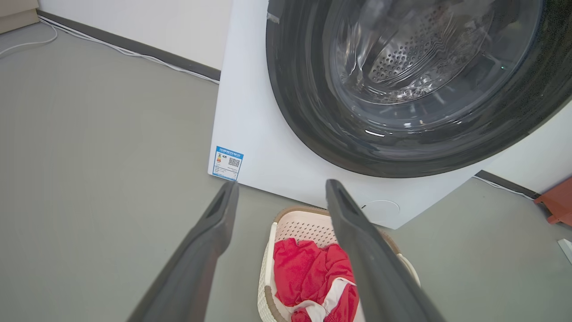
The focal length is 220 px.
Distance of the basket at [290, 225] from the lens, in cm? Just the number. 51.3
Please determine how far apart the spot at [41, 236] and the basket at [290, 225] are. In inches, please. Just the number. 19.6
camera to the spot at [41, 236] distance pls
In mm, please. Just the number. 400
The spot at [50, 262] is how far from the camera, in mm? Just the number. 378
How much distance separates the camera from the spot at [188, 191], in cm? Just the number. 56.5
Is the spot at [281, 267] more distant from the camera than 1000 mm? no
